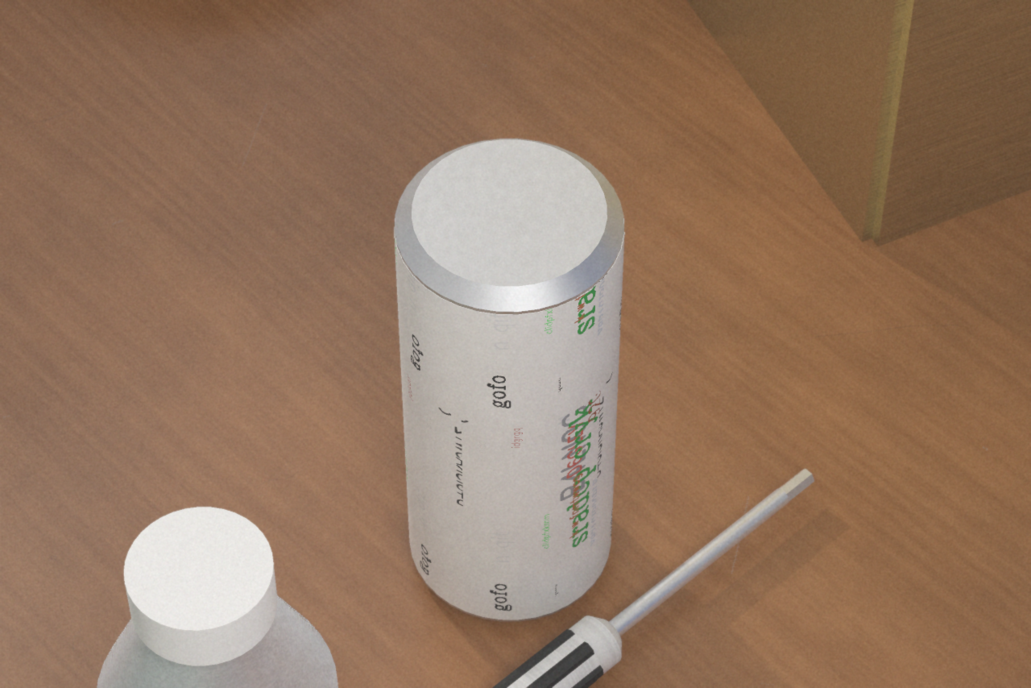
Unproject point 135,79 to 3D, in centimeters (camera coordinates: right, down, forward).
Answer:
(-11.5, -8.0, 88.4)

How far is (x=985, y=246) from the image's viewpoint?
33.15 inches

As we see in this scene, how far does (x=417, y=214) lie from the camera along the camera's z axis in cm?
67.2

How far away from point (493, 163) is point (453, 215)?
0.018m

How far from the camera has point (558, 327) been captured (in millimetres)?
667

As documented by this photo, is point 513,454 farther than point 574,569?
No

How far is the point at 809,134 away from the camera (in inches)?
33.52

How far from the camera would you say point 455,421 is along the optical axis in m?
0.696

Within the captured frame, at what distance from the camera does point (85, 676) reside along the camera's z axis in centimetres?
75.1

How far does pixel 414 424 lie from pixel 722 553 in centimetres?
10.0

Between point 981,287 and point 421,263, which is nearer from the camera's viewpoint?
point 421,263

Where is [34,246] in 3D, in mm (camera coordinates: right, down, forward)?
(-138, -28, 842)

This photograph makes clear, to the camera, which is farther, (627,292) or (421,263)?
(627,292)

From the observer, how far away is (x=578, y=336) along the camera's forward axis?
67.4 cm

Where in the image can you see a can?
(509, 374)

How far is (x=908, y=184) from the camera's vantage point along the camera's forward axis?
2.711 ft

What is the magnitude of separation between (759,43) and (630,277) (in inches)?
3.32

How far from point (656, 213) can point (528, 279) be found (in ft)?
0.643
